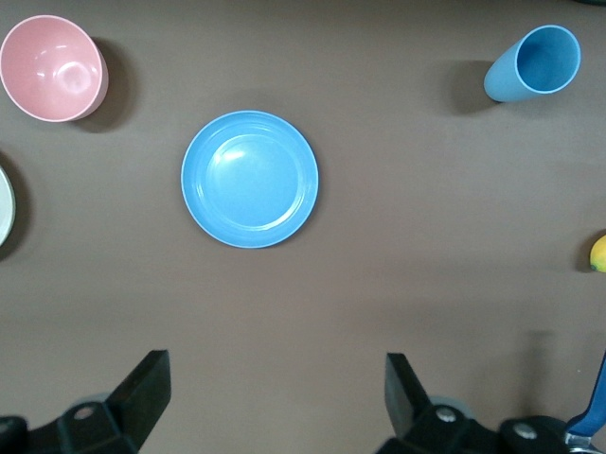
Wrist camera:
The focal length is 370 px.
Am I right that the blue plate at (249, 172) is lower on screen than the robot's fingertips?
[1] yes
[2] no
[2] no
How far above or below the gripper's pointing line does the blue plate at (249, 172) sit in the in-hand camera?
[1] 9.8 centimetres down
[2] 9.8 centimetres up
[2] 9.8 centimetres up
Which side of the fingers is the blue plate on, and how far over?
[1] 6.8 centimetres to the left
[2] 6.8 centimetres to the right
[1] 6.8 centimetres to the left
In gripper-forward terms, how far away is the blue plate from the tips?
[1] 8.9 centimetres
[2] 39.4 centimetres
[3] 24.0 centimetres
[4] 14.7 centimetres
[2] 39.4 centimetres
